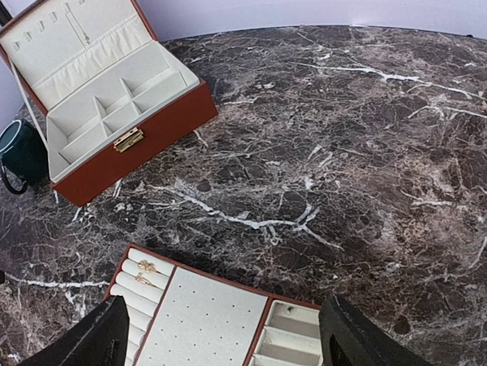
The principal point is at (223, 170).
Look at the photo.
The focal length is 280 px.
- Using camera axes x right, y up, z forward, what displacement in meters would take the gripper's fingertips to the dark green cup?
= -0.319, 0.079, 0.269
